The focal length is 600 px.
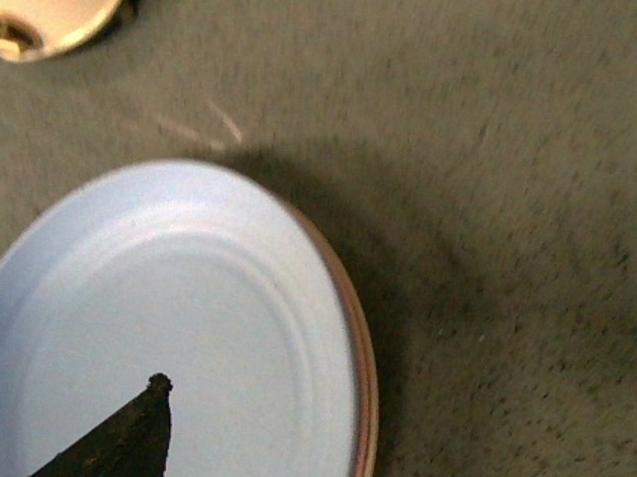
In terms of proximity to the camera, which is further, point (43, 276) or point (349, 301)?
point (43, 276)

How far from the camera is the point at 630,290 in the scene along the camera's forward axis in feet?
0.69

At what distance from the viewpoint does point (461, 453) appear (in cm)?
22.2

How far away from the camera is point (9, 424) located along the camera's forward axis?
0.30 m

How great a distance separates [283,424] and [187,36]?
24.4cm

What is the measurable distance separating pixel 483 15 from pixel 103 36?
25.7 centimetres

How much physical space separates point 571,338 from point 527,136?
8.7 cm

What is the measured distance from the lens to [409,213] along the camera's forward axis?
263 millimetres

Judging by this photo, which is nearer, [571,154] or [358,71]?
[571,154]

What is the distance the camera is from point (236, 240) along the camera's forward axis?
0.897ft

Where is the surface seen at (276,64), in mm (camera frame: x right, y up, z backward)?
(-22, 94, -331)

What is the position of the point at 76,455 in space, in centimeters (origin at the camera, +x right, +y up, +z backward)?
(-3.2, -2.9, -8.0)

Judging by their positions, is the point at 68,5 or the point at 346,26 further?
the point at 68,5

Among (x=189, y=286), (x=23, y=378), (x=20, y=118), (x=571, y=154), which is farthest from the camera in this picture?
(x=20, y=118)

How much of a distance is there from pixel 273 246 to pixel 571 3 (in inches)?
6.59

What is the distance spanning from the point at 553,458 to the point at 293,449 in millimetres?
97

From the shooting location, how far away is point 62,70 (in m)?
0.42

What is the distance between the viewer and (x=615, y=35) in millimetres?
245

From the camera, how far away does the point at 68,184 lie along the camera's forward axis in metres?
0.38

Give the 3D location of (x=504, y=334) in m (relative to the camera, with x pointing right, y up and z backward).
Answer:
(0.072, -0.037, -0.227)

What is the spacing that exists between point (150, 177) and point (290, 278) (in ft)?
0.28

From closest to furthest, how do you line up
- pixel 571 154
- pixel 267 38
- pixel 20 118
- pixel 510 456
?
pixel 510 456 → pixel 571 154 → pixel 267 38 → pixel 20 118

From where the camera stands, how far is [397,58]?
0.29 m
